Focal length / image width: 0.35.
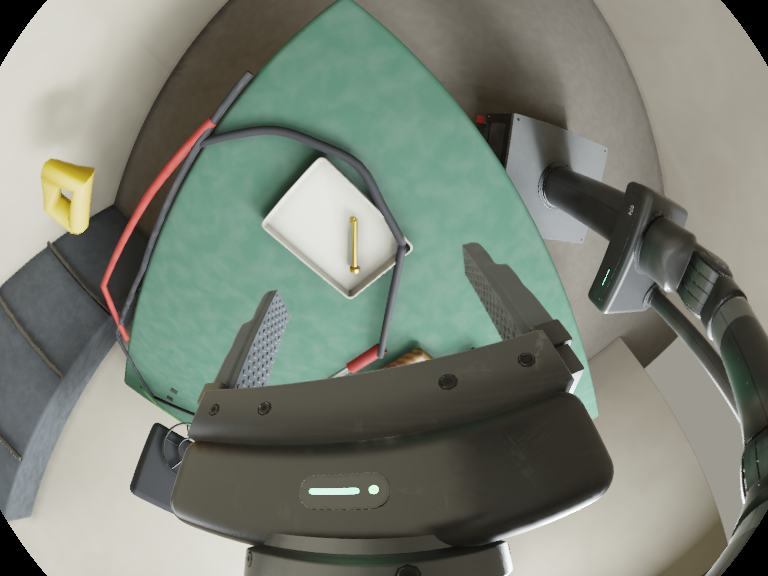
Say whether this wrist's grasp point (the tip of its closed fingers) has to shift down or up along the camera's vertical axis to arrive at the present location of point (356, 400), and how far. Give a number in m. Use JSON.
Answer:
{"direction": "down", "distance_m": 0.032}

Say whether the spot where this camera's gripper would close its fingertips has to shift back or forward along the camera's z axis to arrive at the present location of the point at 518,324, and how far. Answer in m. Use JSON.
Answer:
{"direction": "back", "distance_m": 0.069}

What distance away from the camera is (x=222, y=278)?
19.59 inches

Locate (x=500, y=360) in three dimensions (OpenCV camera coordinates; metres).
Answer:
(0.029, 0.018, 0.061)

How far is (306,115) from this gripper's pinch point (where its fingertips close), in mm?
344

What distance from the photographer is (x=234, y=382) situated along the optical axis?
3.70 inches

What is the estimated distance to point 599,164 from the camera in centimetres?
77.1

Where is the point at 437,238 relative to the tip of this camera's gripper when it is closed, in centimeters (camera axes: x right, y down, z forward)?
(10.6, -8.6, 32.2)

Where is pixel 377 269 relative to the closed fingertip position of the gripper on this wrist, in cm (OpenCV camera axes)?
(-0.4, -3.1, 34.7)

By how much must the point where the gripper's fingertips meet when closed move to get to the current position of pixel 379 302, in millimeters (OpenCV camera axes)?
(-1, 34, 397)

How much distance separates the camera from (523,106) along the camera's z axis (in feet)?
2.970

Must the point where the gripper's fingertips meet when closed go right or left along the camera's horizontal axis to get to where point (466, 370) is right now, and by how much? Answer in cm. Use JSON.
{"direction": "right", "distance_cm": 2.9}

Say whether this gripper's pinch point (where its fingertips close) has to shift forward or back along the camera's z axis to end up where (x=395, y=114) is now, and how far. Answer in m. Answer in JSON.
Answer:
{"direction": "forward", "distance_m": 0.198}

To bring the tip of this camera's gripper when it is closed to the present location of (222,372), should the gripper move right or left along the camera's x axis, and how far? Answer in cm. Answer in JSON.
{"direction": "left", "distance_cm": 6.3}

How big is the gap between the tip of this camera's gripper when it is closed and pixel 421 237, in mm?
340

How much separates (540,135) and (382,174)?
73.9 centimetres

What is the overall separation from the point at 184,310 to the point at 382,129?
609mm

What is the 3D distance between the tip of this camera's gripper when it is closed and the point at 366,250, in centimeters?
33.2

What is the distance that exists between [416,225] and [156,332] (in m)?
0.776

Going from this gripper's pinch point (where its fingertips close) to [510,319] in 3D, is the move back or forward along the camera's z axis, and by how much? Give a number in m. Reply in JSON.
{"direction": "back", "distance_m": 0.063}
